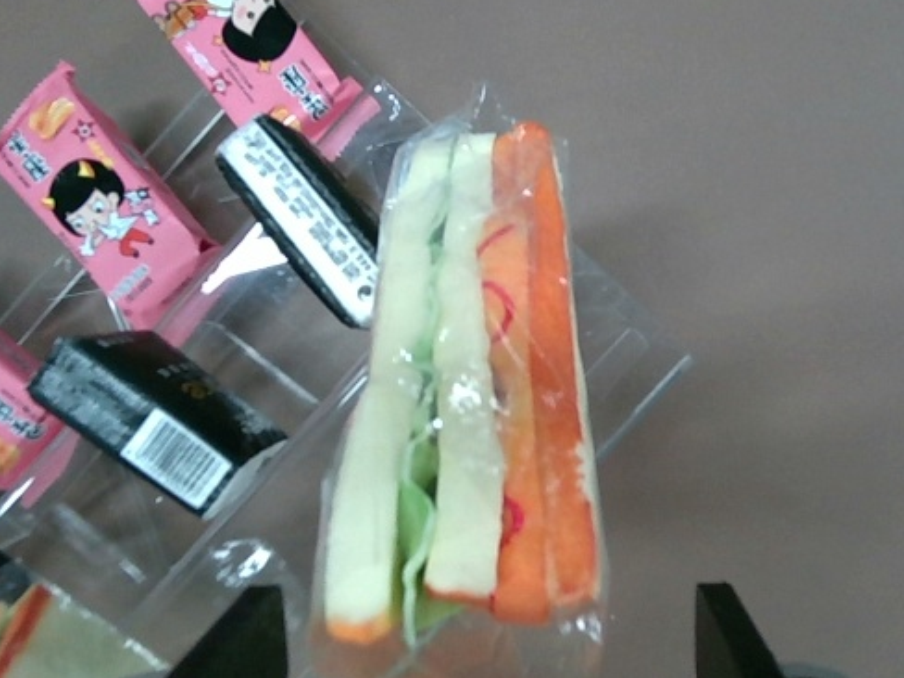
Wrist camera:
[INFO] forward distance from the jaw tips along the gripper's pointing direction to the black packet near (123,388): 9.2 cm
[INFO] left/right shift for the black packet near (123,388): 13.4 cm to the left
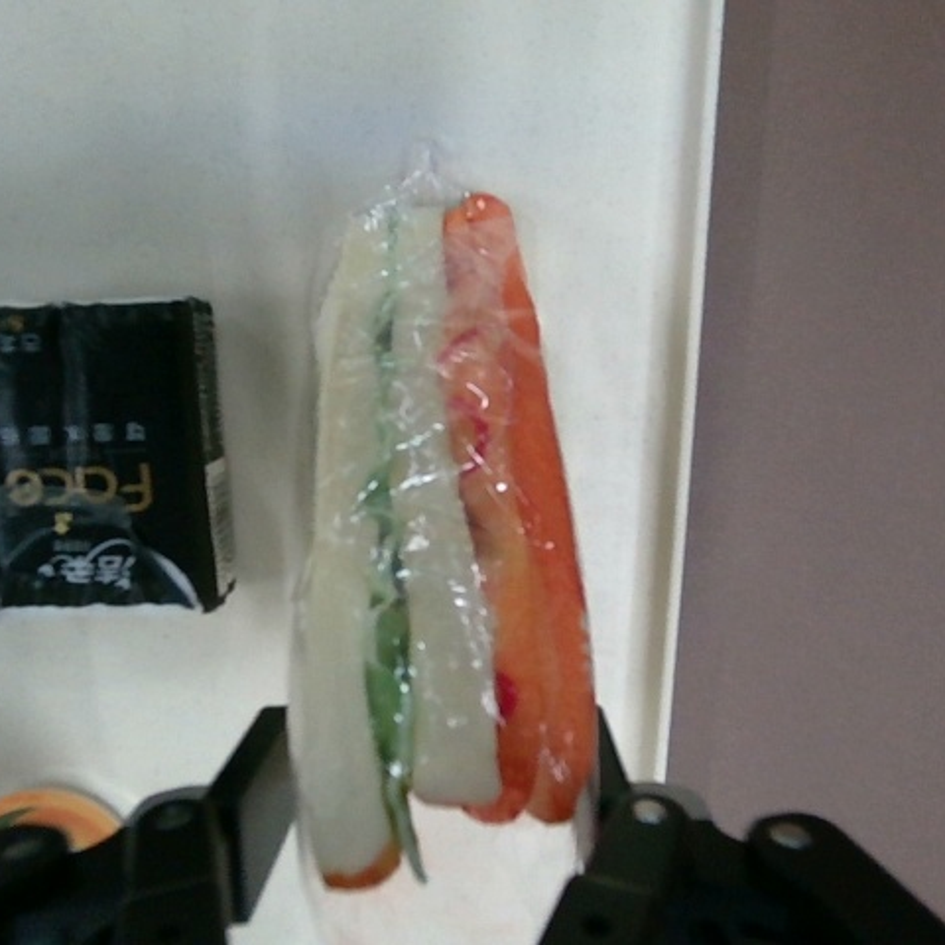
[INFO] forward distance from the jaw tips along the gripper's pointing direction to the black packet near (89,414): 1.8 cm
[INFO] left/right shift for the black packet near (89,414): 7.7 cm to the left
